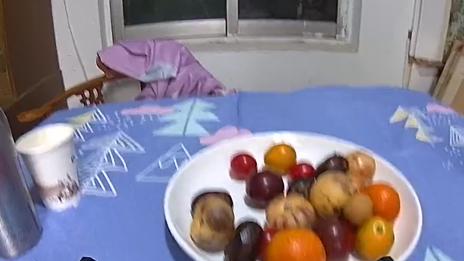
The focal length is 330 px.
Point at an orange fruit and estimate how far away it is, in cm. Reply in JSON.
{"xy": [295, 255], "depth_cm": 23.0}
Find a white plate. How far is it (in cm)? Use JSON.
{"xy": [207, 171], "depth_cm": 38.2}
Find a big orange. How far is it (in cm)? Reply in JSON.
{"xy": [383, 195], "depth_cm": 29.0}
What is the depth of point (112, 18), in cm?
134.6
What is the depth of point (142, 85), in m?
1.182
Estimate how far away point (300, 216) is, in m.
0.282
